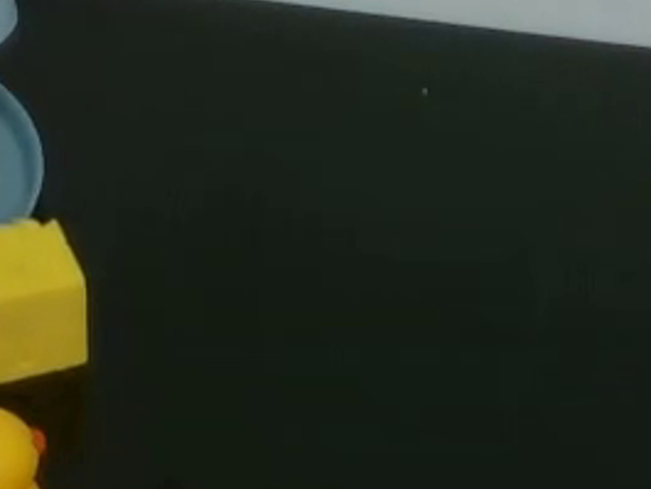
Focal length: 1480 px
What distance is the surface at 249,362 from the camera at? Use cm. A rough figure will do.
Estimated at 40 cm.
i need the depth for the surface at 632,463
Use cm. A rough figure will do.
I'd estimate 39 cm.
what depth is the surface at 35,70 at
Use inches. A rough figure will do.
Around 19 in.
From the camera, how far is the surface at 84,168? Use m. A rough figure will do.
Somewhere near 0.46 m.
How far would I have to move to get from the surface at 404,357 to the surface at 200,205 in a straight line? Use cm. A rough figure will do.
Best guess: 8 cm.
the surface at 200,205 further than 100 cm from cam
no
